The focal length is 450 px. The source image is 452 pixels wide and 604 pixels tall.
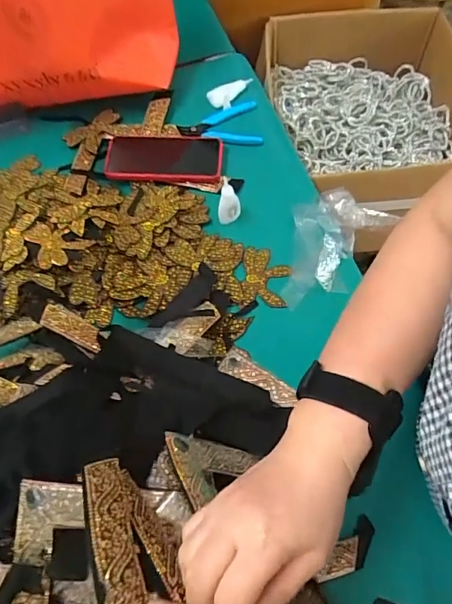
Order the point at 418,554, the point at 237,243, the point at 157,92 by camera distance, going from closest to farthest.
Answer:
the point at 418,554, the point at 237,243, the point at 157,92

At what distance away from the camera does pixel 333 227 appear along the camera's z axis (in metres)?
0.599

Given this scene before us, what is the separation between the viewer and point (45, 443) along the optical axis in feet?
1.284

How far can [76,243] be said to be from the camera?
59.3cm

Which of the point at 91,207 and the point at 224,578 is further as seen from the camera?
the point at 91,207

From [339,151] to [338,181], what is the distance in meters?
0.207

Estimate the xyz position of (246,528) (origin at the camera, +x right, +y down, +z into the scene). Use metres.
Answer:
(0.012, 0.124, 0.242)

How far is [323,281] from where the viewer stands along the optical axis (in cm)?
55.4

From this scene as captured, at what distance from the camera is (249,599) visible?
0.237m

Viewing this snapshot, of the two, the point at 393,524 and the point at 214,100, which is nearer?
the point at 393,524

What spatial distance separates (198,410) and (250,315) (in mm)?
180

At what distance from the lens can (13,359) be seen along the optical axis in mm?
515

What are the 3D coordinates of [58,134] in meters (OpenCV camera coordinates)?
(-0.259, -0.260, 0.736)

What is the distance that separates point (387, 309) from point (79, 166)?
1.765 feet

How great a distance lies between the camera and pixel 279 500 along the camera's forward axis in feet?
0.833

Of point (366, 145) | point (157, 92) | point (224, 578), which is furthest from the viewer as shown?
point (366, 145)

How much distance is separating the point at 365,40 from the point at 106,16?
0.572 m

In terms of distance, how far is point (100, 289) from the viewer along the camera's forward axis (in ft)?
1.918

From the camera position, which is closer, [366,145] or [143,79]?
[143,79]

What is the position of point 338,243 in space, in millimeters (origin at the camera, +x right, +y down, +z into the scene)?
(146, -74, 577)

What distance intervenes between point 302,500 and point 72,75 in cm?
63.7

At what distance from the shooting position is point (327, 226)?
599 millimetres

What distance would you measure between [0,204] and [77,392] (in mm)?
362
